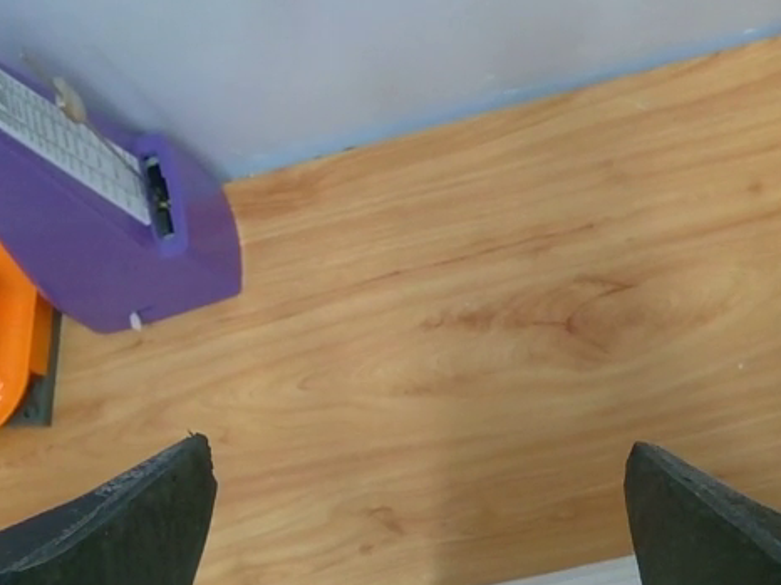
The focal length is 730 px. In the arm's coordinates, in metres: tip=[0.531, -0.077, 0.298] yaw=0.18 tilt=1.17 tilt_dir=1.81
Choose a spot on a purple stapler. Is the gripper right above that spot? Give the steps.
Purple stapler: at (62, 191)
Spot straight below the gripper: (482, 532)
Gap right in the image ~ -0.190 m
Gap up in the image ~ 0.149 m
Image right, in the arm's axes = (cos(yaw), sin(yaw)) = (cos(0.18), sin(0.18)) = (0.984, 0.179)
Image up, in the arm's axes = (-sin(yaw), cos(yaw)) = (-0.179, 0.984)
Move = gap right * image right + gap up * image up = -0.190 * (0.984, 0.179) + 0.149 * (-0.179, 0.984) = (-0.214, 0.113) m
New position = tip + move = (0.531, -0.077) + (-0.214, 0.113) = (0.317, 0.036) m
Length of the move = sqrt((-0.214)**2 + 0.113**2) = 0.242 m
Lined up (within 0.02 m)? 0.242 >= 0.02, so no
